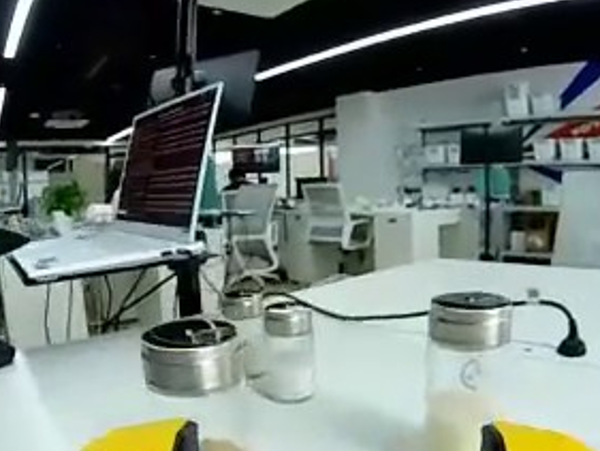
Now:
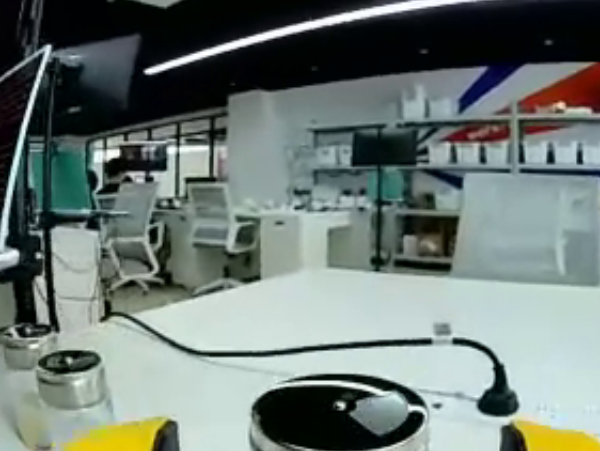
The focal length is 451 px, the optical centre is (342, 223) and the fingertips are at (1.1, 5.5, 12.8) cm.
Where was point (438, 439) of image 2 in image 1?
[528, 376]
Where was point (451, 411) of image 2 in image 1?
[538, 355]
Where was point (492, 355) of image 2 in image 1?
[568, 313]
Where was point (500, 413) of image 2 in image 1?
[572, 355]
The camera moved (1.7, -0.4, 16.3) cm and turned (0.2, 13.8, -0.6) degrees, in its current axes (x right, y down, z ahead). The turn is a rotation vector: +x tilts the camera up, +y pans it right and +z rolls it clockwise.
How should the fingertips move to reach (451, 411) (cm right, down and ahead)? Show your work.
Match in image 1: (538, 355)
Lens distortion: significant, but it mostly cancels in the depth
Corrected for the turn = (538, 355) rotated by (-0.2, -13.8, 0.6) degrees = (418, 349)
Shift in y = 349 - 411 = -62 px
Pixels from centre = 349 - 223 = 126 px
Depth = (focal length * move down - pixels from centre * move ahead) / shift = (451 * (-0.4) - 126 * 16.3) / (-62) = (-180.4 - 2053.8) / (-62) = -2234.2 / (-62) = 36.0 cm
Right of the camera ~ 9.5 cm
Down from the camera ~ 16.4 cm
Offset = (right, down, depth) - fingertips = (9.5, 16.4, 36.0) - (1.1, 5.5, 12.8) = (8.4, 10.9, 23.2) cm
Between the fingers? no
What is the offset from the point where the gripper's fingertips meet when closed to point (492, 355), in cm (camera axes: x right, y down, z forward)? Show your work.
Match in image 1: (568, 313)
Lens distortion: too large to triangulate
Depth ~ 35.3 cm
Right of the camera ~ 12.6 cm
Down from the camera ~ 11.2 cm
Offset = (right, down, depth) - fingertips = (12.6, 11.2, 35.3) - (1.1, 5.5, 12.8) = (11.5, 5.7, 22.5) cm
Between the fingers? no
